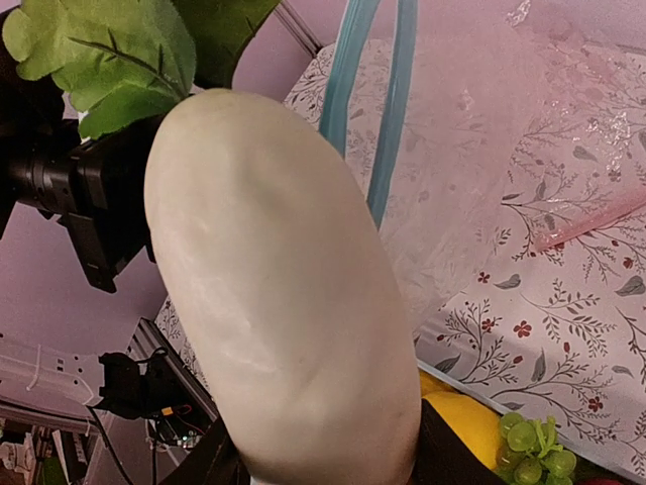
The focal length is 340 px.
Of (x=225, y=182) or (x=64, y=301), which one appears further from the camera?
(x=64, y=301)

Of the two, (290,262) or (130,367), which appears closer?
(290,262)

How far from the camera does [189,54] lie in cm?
9.1

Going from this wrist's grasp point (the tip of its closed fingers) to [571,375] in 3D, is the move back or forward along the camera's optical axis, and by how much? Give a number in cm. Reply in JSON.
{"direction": "forward", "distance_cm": 14.7}

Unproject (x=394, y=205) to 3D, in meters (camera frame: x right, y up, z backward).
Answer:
(0.088, 0.044, -0.426)

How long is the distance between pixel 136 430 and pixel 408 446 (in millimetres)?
657

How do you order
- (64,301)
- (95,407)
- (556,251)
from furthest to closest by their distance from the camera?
(64,301), (95,407), (556,251)

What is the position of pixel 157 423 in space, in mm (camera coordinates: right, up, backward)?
(-287, -315, -487)

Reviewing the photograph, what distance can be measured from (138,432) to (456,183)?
67.4 centimetres

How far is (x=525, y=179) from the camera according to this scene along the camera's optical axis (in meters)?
0.341

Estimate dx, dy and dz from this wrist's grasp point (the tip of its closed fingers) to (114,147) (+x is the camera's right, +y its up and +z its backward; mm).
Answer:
(-79, 87, -15)

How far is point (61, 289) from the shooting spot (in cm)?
50.4

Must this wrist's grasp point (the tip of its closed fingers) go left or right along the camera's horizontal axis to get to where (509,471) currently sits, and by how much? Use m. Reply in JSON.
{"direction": "right", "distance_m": 0.116}

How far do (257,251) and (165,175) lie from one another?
0.028 m

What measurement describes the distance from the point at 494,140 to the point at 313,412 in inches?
16.34

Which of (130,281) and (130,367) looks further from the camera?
(130,281)

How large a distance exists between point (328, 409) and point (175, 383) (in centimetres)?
52.9

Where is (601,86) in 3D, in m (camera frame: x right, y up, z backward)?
(0.361, 0.201, -0.316)

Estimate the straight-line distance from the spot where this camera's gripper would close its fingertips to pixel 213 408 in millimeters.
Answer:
437

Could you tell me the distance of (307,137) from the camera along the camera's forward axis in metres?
0.070

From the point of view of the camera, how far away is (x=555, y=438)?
0.153m

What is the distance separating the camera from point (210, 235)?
0.199 ft

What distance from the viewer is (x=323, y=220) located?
6.5cm

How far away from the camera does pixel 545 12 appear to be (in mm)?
347

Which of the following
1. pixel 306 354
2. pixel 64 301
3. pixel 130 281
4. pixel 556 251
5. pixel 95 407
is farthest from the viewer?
pixel 130 281

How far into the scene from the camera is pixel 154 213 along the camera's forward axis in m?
0.068

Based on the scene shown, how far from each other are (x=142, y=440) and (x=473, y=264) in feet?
2.025
